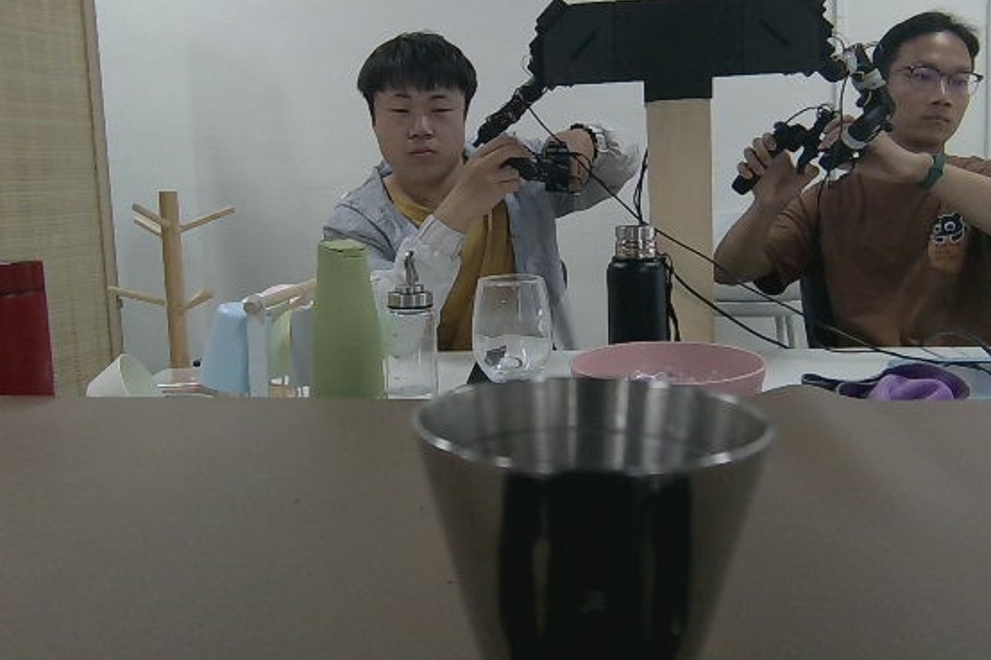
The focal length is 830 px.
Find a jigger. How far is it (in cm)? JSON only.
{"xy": [591, 498], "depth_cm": 20.1}
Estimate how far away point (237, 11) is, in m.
2.690
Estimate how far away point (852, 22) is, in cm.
245.4
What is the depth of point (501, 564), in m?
0.215
